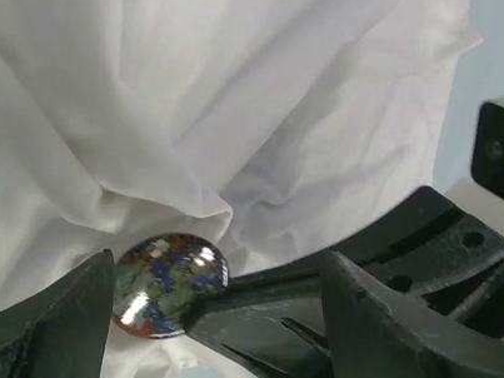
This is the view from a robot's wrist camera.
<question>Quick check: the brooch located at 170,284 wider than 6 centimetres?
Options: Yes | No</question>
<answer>No</answer>
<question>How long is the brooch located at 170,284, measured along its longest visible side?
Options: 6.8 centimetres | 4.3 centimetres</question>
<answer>4.3 centimetres</answer>
